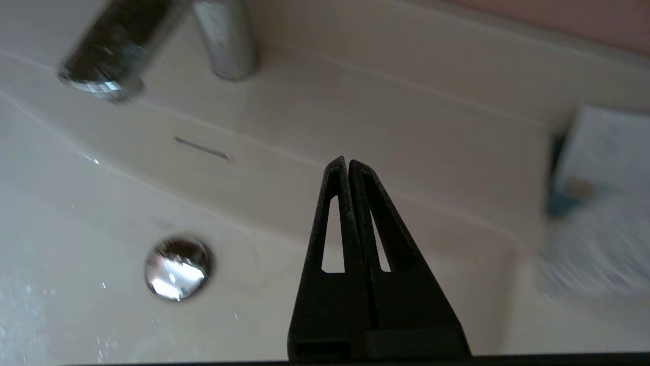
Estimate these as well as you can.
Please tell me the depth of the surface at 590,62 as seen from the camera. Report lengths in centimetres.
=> 30.8 cm.
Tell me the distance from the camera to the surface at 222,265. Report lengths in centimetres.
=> 33.3 cm.
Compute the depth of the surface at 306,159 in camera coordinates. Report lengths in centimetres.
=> 33.8 cm.
